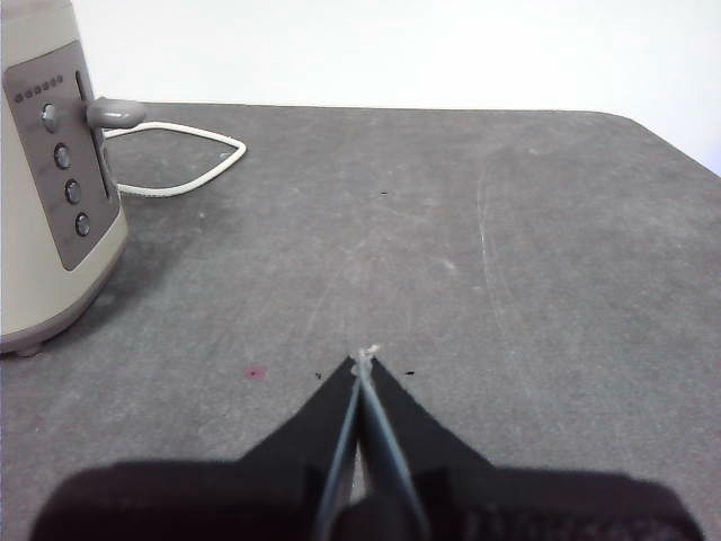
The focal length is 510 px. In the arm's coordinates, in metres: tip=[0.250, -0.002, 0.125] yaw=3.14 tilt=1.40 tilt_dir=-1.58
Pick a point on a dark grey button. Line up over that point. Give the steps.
Dark grey button: pixel (49, 117)
Where the gripper would land: below the image
Offset right in the image ≈ -0.165 m
Offset up in the image ≈ 0.164 m
Image right, in the arm's axes = (cos(yaw), sin(yaw)) = (cos(3.14), sin(3.14)) = (-1.000, 0.002)
Image up, in the arm's axes = (-sin(yaw), cos(yaw)) = (-0.002, -1.000)
Move = offset right · image right + offset up · image up = -0.165 · (-1.000, 0.002) + 0.164 · (-0.002, -1.000) = (0.165, -0.164) m
Goal = tip + move = (0.250, -0.002) + (0.165, -0.164) = (0.415, -0.166) m
Distance to move = √(0.165² + (-0.164)²) = 0.233 m
Lined up before moving (within 0.02 m)? 0.233 ≥ 0.02, so no
